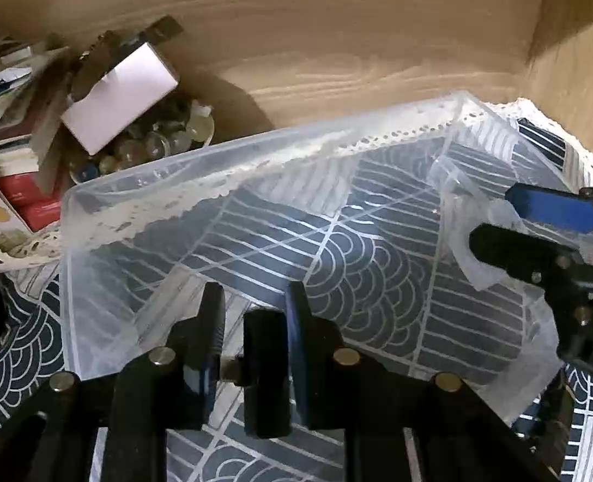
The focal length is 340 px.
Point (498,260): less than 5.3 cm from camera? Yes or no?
no
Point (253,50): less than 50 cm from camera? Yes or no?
yes
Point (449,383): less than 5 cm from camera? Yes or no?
no
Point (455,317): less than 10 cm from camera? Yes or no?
no
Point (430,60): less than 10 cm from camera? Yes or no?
no
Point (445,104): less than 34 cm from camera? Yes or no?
yes
